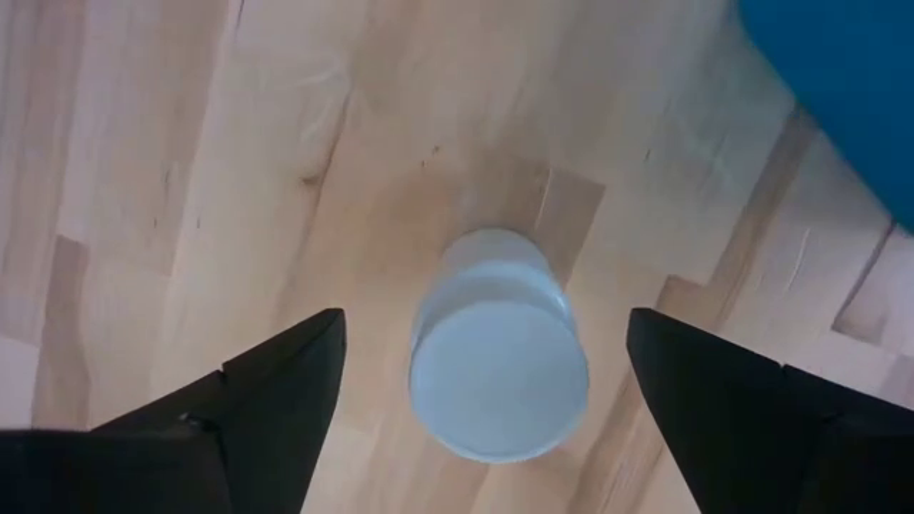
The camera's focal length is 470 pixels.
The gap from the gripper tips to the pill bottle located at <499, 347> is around 0.8 in.
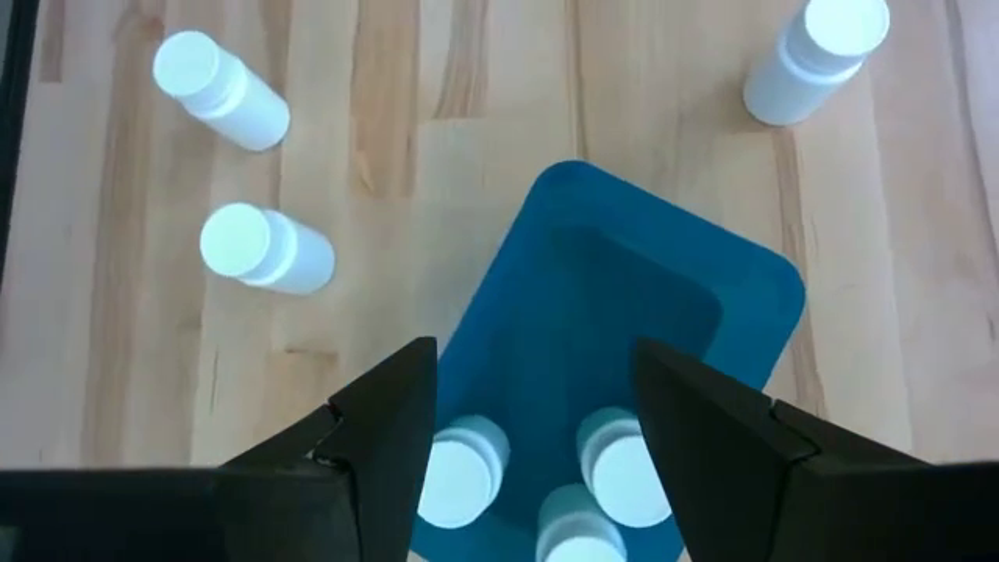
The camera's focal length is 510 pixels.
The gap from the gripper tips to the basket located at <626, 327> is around 7.2 in.
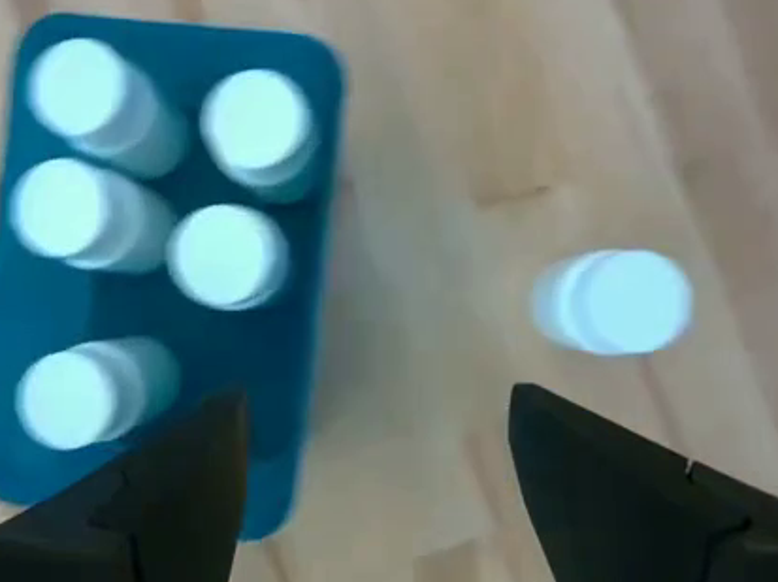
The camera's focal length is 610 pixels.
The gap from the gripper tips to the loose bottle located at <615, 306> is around 5.8 in.
